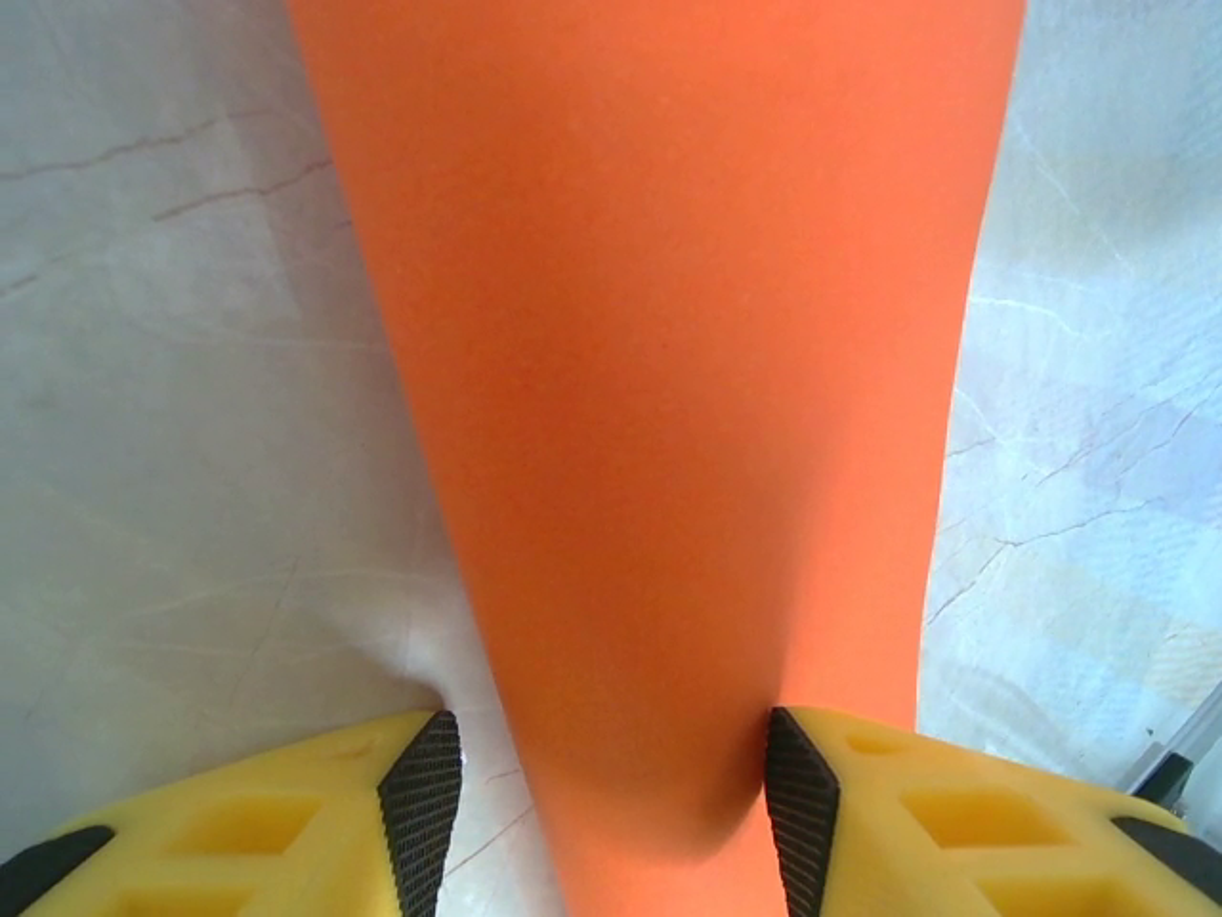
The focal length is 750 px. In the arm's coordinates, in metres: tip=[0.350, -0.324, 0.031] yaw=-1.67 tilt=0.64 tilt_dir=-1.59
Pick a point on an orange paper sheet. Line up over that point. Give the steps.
Orange paper sheet: pixel (669, 230)
Going straight down, the gripper lands at: (578, 717)
Offset right in the picture ~ 0.012 m
Offset up in the picture ~ 0.059 m
Picture right, in the arm's axes = (cos(yaw), sin(yaw)) = (cos(-1.67), sin(-1.67)) = (-0.099, -0.995)
Picture up, in the arm's axes = (-sin(yaw), cos(yaw)) = (0.995, -0.099)
Move = offset right * picture right + offset up * picture up = 0.012 * (-0.099, -0.995) + 0.059 * (0.995, -0.099) = (0.058, -0.018) m
Goal = tip + move = (0.350, -0.324) + (0.058, -0.018) = (0.408, -0.342) m
Length of the move = sqrt(0.058**2 + (-0.018)**2) = 0.061 m
Lined up before the move (within 0.02 m)? 0.061 >= 0.02, so no
